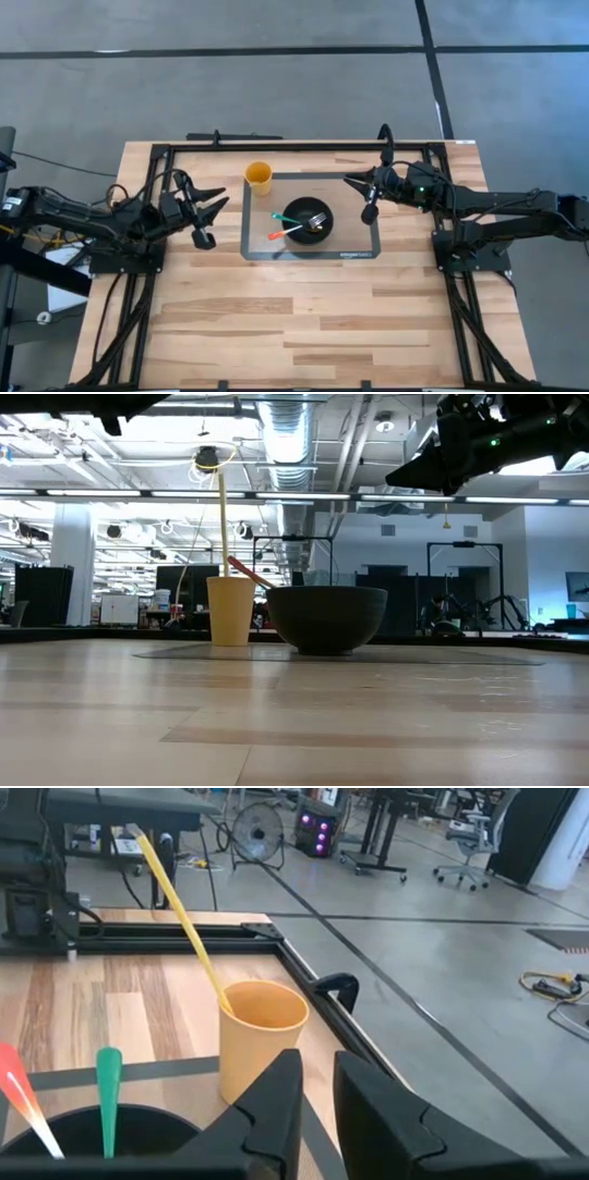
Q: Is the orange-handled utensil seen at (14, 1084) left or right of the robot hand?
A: Measured against the claw, the orange-handled utensil seen at (14, 1084) lies left.
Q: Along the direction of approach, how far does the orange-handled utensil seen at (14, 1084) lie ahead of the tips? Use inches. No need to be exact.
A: The remaining forward travel before the fingers are even with the orange-handled utensil seen at (14, 1084) is 5 inches.
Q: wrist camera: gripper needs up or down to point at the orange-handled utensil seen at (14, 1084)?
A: For the fingers to point right at the orange-handled utensil seen at (14, 1084), the wrist-cam view says move down.
